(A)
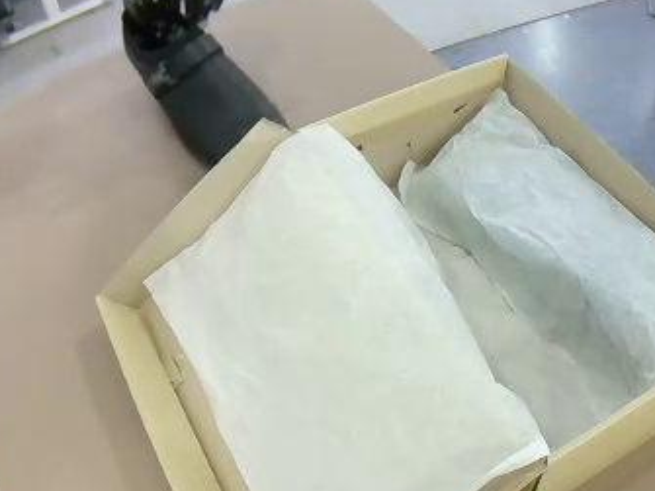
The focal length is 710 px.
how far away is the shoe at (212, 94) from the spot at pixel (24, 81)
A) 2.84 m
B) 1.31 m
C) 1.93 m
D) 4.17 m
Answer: C
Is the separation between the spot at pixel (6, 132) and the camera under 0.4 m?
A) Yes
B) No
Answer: B
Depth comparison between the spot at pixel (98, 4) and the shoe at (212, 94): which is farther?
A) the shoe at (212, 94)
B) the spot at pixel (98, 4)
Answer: B
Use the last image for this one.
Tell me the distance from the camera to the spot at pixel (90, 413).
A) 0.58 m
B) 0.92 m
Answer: A
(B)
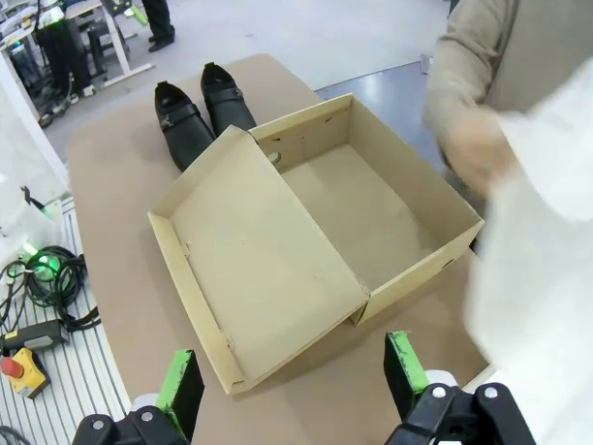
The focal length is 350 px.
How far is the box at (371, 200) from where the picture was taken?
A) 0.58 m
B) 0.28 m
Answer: A
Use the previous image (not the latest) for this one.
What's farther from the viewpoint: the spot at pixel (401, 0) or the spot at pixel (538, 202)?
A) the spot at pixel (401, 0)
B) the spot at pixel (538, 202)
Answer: A
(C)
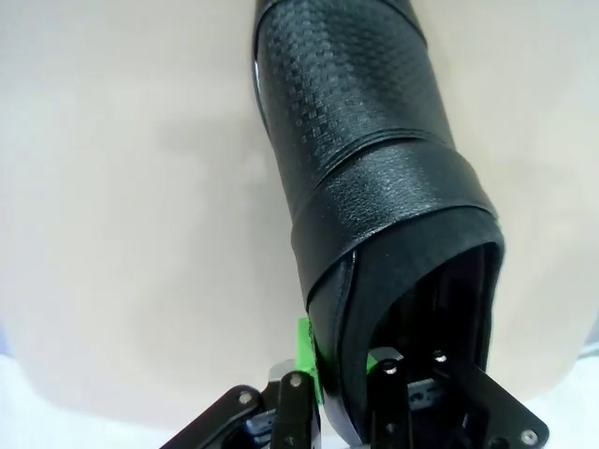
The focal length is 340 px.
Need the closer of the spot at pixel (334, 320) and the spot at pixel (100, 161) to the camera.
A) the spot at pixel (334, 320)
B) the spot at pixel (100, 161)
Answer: A
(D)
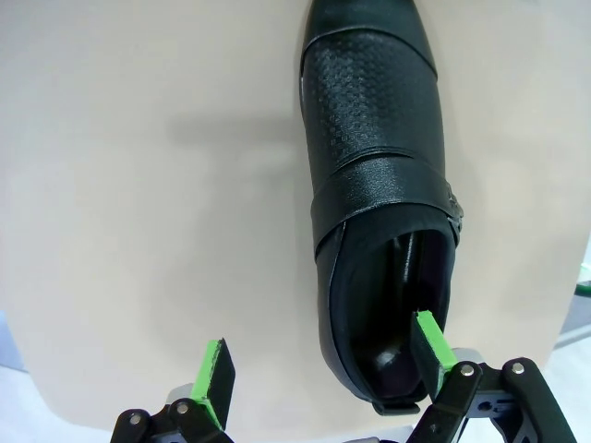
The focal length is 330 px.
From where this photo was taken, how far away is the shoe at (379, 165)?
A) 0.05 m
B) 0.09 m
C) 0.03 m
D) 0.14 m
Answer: D
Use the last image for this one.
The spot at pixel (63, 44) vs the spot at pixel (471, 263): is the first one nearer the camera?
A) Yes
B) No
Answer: A
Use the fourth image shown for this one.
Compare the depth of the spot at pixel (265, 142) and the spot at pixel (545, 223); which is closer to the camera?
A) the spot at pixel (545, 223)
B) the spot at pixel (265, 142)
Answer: B
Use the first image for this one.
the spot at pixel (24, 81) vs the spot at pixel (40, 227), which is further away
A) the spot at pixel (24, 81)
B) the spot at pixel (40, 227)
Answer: A
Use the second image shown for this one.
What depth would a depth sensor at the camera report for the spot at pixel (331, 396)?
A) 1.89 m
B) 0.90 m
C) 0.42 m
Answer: C
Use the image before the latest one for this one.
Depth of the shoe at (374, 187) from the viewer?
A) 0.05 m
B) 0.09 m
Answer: B
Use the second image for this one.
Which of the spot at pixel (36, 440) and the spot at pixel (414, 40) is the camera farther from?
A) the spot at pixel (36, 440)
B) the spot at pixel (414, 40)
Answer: B
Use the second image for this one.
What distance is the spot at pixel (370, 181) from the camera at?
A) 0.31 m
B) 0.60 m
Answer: B
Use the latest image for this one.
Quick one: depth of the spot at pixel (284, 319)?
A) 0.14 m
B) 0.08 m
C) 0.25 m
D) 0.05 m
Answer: C
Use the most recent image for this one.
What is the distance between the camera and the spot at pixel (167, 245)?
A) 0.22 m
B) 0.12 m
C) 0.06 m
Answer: A
